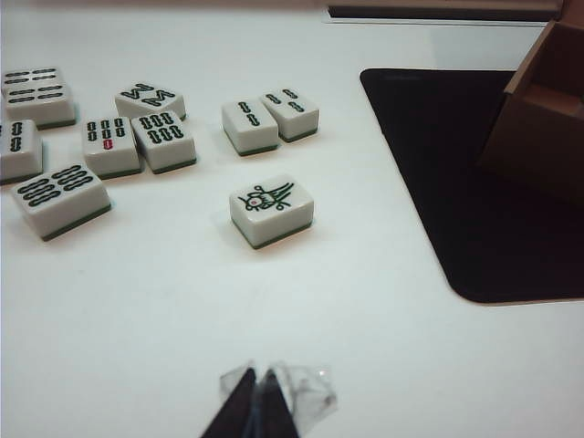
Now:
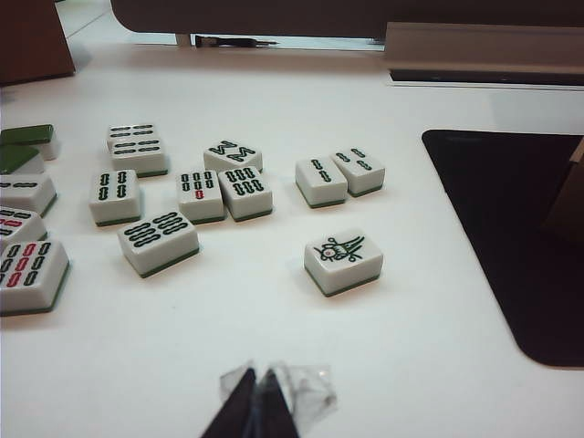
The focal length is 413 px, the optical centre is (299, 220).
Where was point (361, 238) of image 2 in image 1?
[290, 185]
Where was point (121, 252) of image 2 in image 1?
[19, 213]
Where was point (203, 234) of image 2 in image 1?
[117, 188]
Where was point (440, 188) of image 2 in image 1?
[376, 129]
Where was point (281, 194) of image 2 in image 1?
[208, 143]
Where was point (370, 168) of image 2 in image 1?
[302, 109]
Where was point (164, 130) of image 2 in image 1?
[72, 74]
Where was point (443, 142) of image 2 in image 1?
[381, 82]
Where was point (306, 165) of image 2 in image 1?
[232, 108]
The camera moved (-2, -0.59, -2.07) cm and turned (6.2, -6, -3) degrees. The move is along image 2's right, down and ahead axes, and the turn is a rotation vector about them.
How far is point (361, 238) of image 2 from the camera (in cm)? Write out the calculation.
Match in image 1: (290, 185)
Lens distortion: small
Corrected for the turn = (290, 185) rotated by (-6.2, 6, 3) degrees = (334, 230)
Shift in x = 334 − 361 = -27 px
Pixels from centre = 334 − 299 = 35 px
Depth = (focal length × move right − pixels from centre × move ahead) ÷ shift = (413 × (-2) − 35 × (-2.07)) ÷ (-27) = (-826 − (-72.45)) ÷ (-27) = -753.55 ÷ (-27) = 27.9 cm
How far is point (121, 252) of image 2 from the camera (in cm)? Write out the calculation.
Match in image 1: (19, 213)
Lens distortion: small
Corrected for the turn = (19, 213) rotated by (-6.2, 6, 3) degrees = (77, 244)
Shift in x = 77 − 121 = -44 px
Pixels from centre = 77 − 299 = -222 px
Depth = (focal length × move right − pixels from centre × move ahead) ÷ shift = (413 × (-2) − (-222) × (-2.07)) ÷ (-44) = (-826 − 459.54) ÷ (-44) = -1285.54 ÷ (-44) = 29.2 cm
